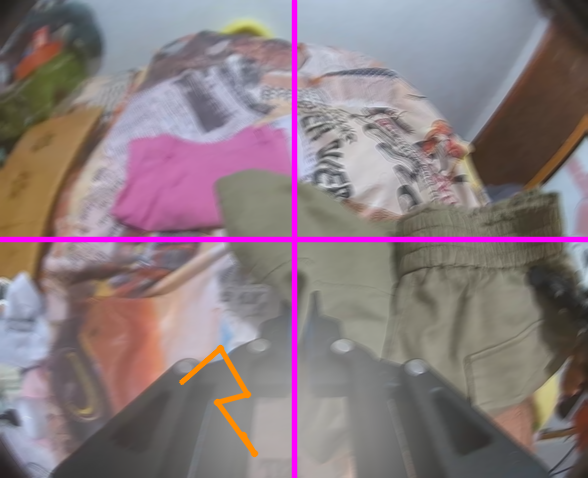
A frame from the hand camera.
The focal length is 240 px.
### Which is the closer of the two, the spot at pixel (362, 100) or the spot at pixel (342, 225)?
The spot at pixel (342, 225)

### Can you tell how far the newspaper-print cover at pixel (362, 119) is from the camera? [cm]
38.2cm

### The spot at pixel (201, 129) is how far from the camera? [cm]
37.2cm

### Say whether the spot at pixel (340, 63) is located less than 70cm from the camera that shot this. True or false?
True

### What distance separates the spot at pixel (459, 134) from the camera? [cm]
176.9cm

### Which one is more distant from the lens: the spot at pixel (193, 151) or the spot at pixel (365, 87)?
The spot at pixel (365, 87)

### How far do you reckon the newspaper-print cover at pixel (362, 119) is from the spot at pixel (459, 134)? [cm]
222.0cm

